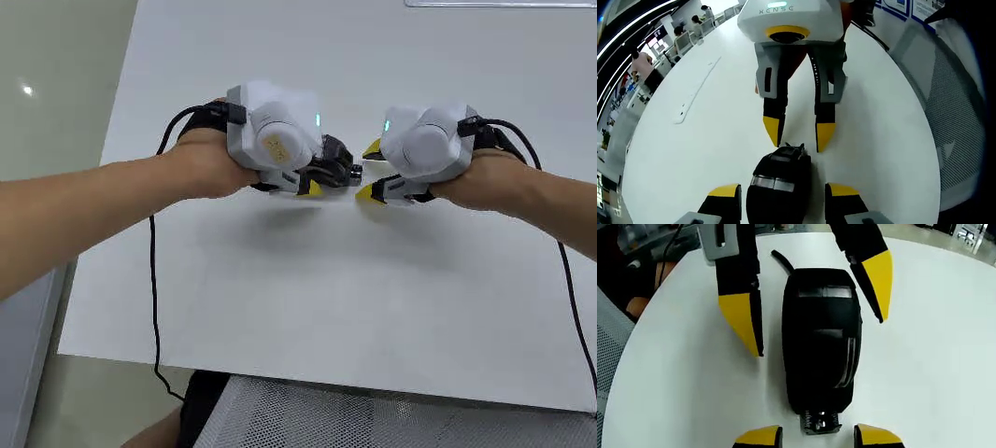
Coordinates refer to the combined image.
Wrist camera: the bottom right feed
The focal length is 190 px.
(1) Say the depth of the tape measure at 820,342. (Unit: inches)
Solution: The tape measure at 820,342 has a depth from the camera of 3.8 inches.
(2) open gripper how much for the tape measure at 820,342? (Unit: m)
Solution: The tape measure at 820,342 has a width of 0.043 meters.
